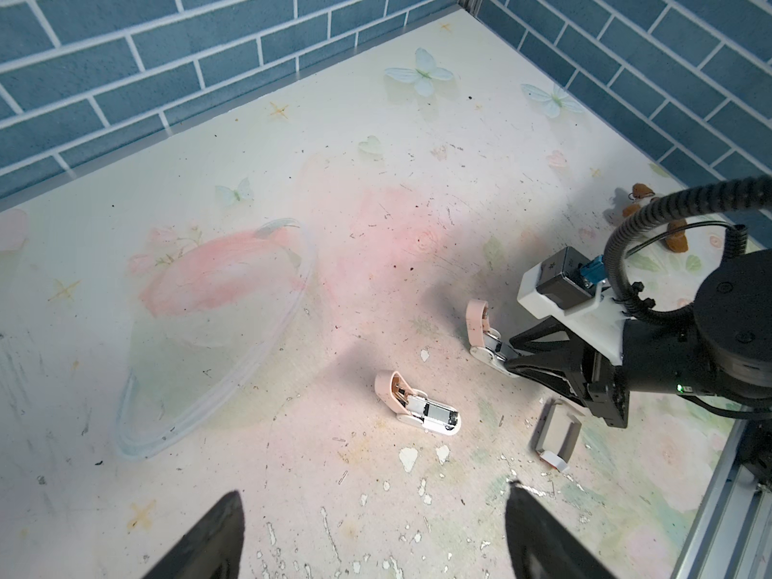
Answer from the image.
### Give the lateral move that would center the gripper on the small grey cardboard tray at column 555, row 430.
Roughly 7.8 inches to the right for the small grey cardboard tray.

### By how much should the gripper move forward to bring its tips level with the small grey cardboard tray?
Estimated 7.7 inches.

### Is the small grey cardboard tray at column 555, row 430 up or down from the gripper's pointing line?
In the gripper frame, the vertical direction toward the small grey cardboard tray at column 555, row 430 is down.

